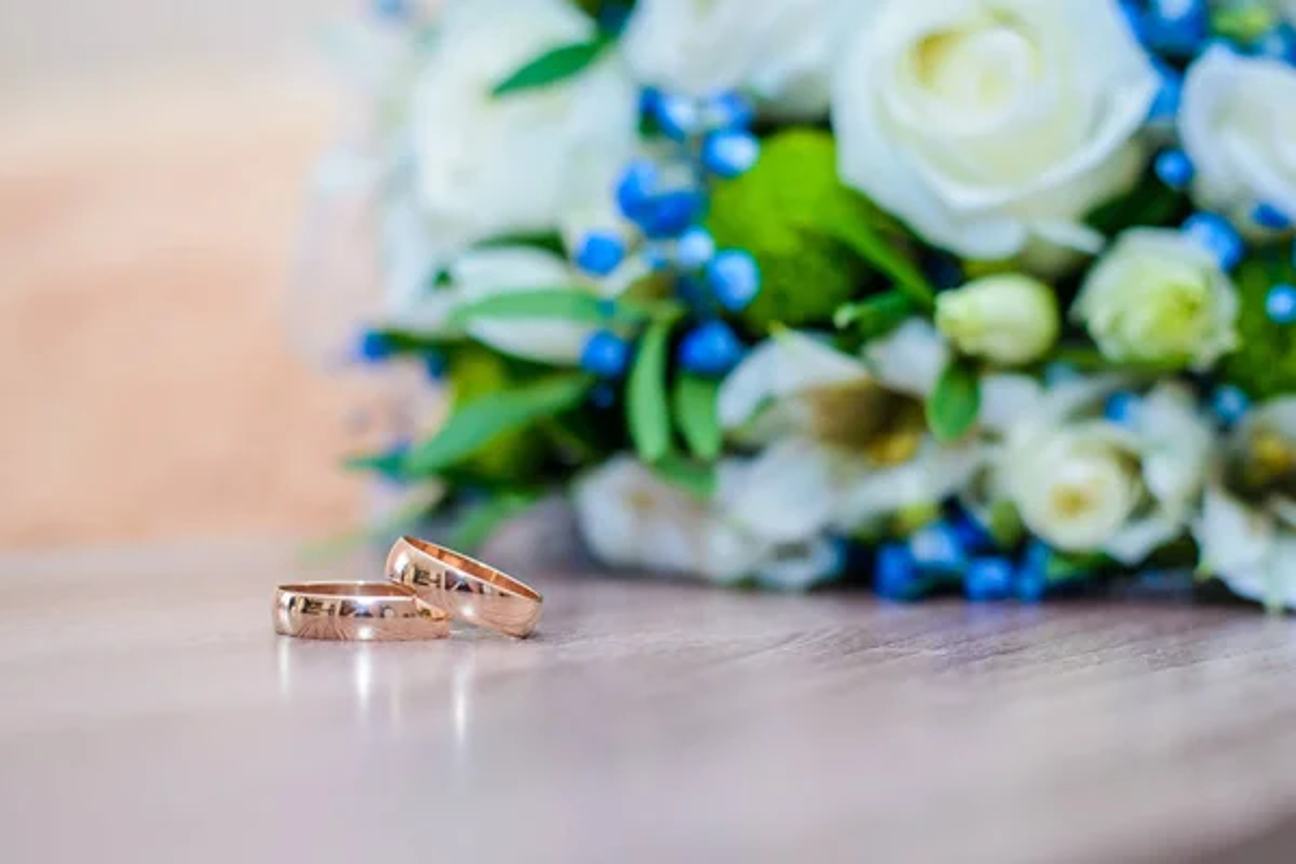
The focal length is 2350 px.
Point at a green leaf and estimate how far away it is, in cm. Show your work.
Location: (495, 420)
Endpoints: (407, 463), (590, 376)
Apparent span = sqrt((590 - 407)^2 + (463 - 376)^2) = 203 px
Physical span ≈ 3.3 cm
Distance from the camera = focal length * physical span / apparent span = 2350 * 3.3 / 203 = 38.2 cm
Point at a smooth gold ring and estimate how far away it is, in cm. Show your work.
Location: (355, 612)
Endpoints: (275, 605), (448, 618)
Apparent span = sqrt((448 - 275)^2 + (618 - 605)^2) = 173 px
Physical span ≈ 2.2 cm
Distance from the camera = focal length * physical span / apparent span = 2350 * 2.2 / 173 = 29.9 cm
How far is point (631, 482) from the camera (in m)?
0.389
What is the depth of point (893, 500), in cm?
35.7
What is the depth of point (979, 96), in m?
0.351
